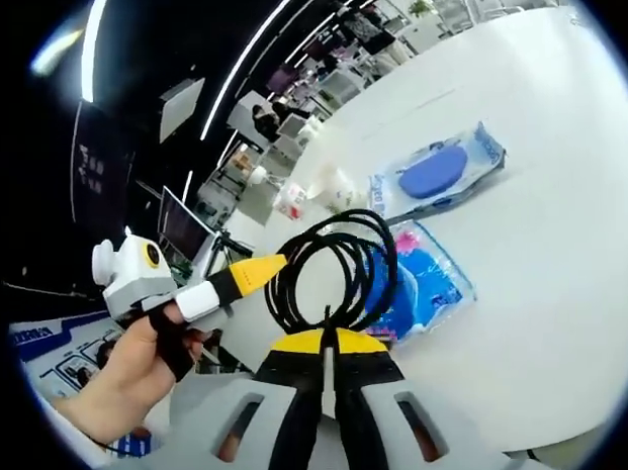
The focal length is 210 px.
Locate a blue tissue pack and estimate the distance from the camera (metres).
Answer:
(423, 283), 0.188 metres

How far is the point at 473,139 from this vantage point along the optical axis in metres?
0.206

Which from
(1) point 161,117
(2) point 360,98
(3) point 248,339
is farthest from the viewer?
(1) point 161,117

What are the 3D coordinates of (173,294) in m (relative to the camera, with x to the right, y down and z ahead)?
(-0.110, 0.046, 0.136)

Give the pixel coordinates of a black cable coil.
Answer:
(337, 262)

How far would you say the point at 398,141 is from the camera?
37.8cm

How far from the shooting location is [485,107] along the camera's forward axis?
0.707ft

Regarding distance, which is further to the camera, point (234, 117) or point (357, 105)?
point (234, 117)

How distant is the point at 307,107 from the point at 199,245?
337.0 centimetres

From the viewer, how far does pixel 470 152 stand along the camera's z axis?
0.677 feet

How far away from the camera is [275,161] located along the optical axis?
14.551 ft

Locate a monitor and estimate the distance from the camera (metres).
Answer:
(179, 223), 0.649 metres

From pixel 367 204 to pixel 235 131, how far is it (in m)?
5.651

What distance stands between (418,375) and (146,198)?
210.77 inches

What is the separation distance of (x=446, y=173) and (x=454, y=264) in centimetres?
12.4

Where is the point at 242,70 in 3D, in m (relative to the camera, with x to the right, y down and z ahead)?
(-1.747, -3.831, 3.683)

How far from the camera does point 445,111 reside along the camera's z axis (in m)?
0.299

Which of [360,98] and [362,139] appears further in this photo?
[360,98]

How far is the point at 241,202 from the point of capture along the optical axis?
5291 mm

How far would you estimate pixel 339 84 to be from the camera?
237.8 cm
